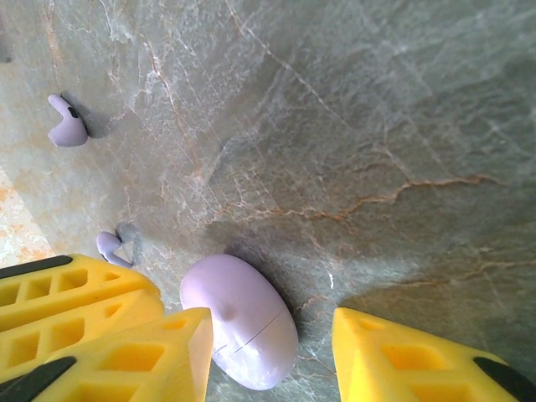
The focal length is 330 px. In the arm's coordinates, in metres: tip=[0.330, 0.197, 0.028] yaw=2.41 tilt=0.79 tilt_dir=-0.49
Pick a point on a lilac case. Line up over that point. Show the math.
Lilac case: pixel (243, 322)
Going straight down, the gripper lands at: (300, 295)
Gap right in the picture ≈ -0.007 m
Gap up in the picture ≈ -0.004 m
Picture right, in the arm's axes = (cos(yaw), sin(yaw)) = (cos(2.41), sin(2.41)) = (-0.744, 0.668)
Picture up, in the arm's axes = (-sin(yaw), cos(yaw)) = (-0.668, -0.744)
Move = gap right · picture right + gap up · picture up = -0.007 · (-0.744, 0.668) + (-0.004) · (-0.668, -0.744) = (0.008, -0.002) m
Target = tip + move = (0.330, 0.197) + (0.008, -0.002) = (0.338, 0.195) m
Distance to move = √(0.008² + (-0.002)²) = 0.008 m
Already lined up (within 0.02 m)? 0.008 < 0.02, so yes
